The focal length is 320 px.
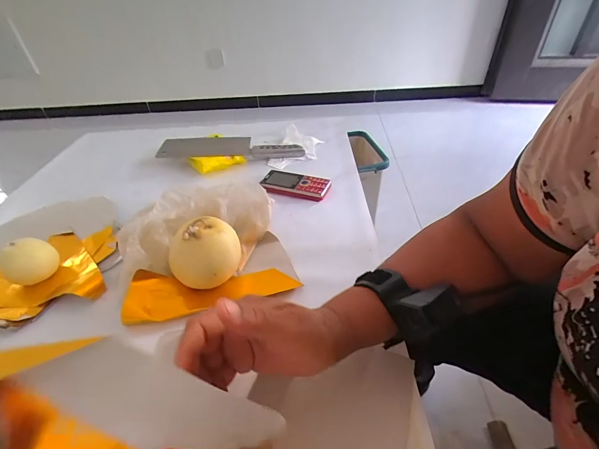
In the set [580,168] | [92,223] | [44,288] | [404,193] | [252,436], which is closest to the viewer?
[252,436]

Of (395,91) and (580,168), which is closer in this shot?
(580,168)

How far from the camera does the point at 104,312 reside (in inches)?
15.09

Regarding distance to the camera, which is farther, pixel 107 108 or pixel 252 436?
pixel 107 108

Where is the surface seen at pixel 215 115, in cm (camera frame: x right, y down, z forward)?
(-36.6, -47.8, 138.1)

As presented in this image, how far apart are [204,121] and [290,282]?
1218 mm

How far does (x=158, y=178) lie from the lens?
58.4 cm

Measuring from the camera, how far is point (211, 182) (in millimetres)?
571

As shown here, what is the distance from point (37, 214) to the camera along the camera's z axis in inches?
19.99

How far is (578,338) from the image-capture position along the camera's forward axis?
25.1 cm

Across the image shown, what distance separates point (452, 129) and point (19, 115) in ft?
6.03

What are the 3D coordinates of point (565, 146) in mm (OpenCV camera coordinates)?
(199, -59, 236)

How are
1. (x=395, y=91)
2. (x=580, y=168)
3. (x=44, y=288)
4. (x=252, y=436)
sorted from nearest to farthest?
(x=252, y=436) → (x=580, y=168) → (x=44, y=288) → (x=395, y=91)

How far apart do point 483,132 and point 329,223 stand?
1141 mm

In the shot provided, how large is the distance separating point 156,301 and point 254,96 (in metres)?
1.07

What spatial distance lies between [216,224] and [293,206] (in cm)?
17.0

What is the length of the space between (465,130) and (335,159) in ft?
3.12

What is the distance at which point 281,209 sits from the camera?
1.698ft

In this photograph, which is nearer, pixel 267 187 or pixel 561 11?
pixel 267 187

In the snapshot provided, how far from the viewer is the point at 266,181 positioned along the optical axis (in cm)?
54.5

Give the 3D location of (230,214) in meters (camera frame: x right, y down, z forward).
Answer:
(-0.100, -0.014, 0.461)

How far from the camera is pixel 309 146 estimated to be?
2.092 feet

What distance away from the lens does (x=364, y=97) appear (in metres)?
1.31
